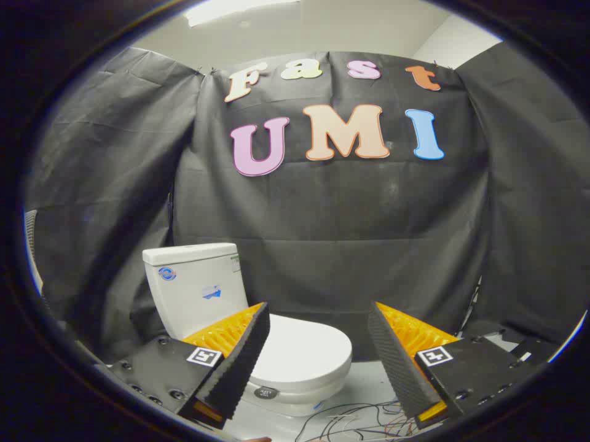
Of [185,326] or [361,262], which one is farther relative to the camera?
[361,262]

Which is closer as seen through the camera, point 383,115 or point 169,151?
point 383,115

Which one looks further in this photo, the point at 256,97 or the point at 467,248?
the point at 256,97

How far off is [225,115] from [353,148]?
2.385 feet

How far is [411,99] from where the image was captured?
66.9 cm

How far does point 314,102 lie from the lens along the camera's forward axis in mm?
761

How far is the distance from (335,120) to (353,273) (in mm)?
754

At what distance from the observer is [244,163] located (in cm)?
87.7

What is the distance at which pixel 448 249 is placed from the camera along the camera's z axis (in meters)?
0.679

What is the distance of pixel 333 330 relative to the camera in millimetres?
460

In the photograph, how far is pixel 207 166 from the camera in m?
0.938

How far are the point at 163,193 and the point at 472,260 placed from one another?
1562mm

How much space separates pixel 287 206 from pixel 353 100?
0.634 metres

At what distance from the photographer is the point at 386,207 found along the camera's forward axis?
741 mm

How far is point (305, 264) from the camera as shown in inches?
32.64

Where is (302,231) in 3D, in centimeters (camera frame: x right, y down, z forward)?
(2.9, 5.1, 83.8)

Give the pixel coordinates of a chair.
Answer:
(31,236)

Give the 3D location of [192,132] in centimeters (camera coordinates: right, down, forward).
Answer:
(-61.7, -59.0, 95.7)
